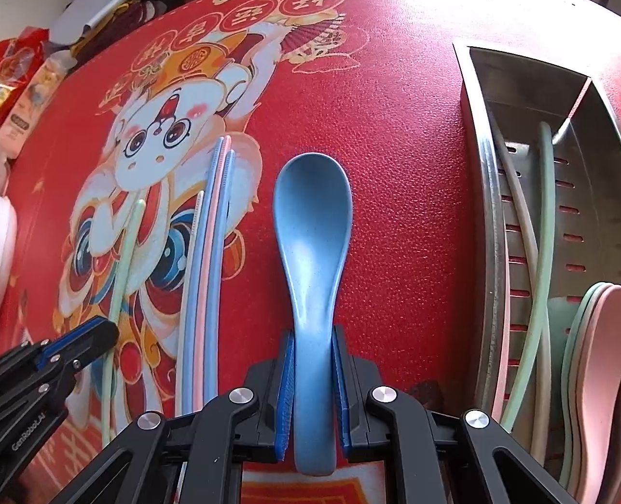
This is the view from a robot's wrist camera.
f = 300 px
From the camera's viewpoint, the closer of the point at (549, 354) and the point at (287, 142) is the point at (549, 354).
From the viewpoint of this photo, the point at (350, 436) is 63 mm away.
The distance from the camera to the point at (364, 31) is 190 mm.
